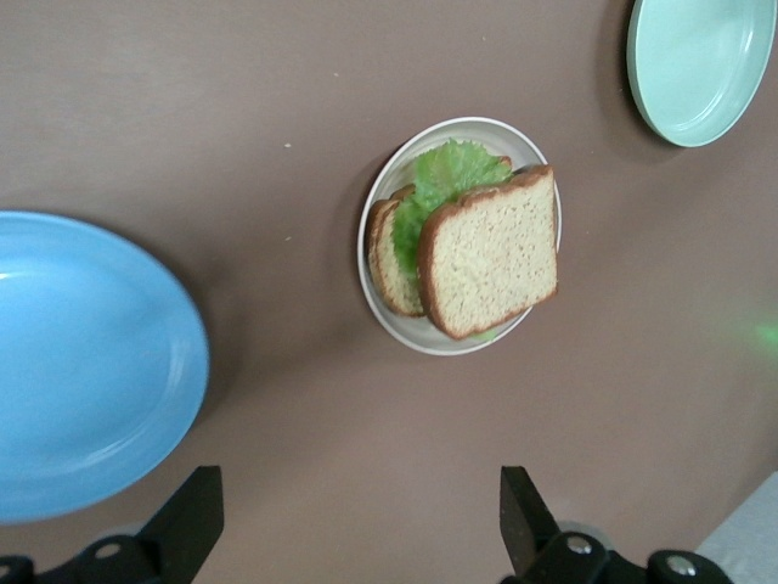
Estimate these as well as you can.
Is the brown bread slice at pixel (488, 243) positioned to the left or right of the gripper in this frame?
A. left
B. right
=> B
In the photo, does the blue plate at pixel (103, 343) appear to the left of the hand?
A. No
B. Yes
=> B
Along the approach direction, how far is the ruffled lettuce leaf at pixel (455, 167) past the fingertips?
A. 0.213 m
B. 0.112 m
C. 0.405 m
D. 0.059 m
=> A
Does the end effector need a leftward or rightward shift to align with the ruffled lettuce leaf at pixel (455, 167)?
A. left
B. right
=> B
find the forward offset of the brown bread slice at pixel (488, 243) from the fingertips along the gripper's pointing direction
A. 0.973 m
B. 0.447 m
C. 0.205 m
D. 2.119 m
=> C
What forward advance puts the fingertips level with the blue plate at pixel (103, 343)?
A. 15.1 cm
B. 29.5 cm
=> A
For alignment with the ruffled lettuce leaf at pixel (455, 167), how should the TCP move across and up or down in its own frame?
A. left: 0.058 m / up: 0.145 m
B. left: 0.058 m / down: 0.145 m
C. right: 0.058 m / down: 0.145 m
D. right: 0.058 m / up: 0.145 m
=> D
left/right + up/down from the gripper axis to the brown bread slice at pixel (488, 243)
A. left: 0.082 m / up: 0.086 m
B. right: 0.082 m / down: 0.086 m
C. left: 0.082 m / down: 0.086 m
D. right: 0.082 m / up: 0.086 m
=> D
